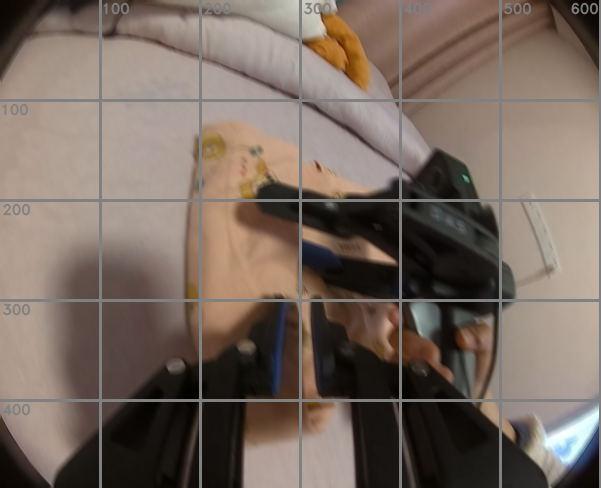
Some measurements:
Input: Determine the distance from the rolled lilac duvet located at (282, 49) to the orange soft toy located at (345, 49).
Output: 29.4 cm
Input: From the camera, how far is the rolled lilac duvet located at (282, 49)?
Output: 30.4 cm
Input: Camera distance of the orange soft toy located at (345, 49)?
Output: 46.2 cm
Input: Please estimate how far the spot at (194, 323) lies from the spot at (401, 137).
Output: 61.3 cm
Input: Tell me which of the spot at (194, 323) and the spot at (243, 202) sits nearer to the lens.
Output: The spot at (194, 323)
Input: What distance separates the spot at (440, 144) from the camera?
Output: 121.8 cm
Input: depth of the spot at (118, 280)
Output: 11.6 cm
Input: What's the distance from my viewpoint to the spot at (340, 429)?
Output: 16.6 cm
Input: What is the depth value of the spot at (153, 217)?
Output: 14.8 cm
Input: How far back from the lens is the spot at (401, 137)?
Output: 52.4 cm
